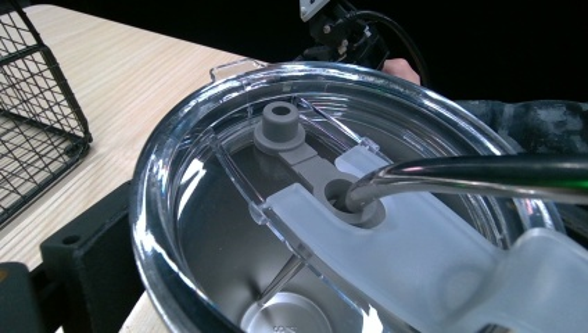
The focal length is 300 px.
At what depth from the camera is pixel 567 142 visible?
252 mm

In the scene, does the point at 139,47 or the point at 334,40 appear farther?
the point at 139,47

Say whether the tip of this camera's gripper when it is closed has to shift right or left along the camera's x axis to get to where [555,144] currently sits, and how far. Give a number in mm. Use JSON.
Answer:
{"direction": "right", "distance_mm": 215}

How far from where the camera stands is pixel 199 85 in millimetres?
370

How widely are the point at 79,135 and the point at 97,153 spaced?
0.03 m

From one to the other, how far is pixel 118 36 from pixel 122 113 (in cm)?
18.9

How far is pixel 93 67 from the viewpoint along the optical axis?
37.4cm

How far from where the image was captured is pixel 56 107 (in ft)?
1.02

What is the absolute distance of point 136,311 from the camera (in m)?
0.19

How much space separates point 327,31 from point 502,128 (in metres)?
0.19

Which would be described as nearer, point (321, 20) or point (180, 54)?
point (321, 20)

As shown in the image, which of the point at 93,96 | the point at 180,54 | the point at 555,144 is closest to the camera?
the point at 555,144

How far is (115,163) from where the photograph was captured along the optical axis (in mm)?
272

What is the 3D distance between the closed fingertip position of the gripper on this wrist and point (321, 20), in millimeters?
208

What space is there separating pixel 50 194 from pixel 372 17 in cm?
31.0

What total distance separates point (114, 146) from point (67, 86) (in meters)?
0.07

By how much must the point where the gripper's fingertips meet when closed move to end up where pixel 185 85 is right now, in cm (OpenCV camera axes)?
(-14.3, -10.7, 25.4)

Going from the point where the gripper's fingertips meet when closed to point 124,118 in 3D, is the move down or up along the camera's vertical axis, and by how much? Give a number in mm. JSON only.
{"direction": "up", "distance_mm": 58}

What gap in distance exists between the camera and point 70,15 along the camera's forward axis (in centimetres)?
46.4

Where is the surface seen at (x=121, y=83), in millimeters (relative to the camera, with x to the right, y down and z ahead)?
(-206, -99, 356)

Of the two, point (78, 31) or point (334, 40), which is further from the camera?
point (78, 31)

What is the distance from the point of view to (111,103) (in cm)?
32.9

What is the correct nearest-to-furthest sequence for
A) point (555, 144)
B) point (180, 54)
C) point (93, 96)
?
point (555, 144), point (93, 96), point (180, 54)

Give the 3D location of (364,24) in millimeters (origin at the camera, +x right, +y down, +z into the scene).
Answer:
(63, -128, 269)

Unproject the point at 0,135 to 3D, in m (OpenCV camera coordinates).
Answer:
(-0.266, -0.029, 0.271)

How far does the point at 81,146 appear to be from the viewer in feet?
0.88

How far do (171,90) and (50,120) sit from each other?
12.1 centimetres
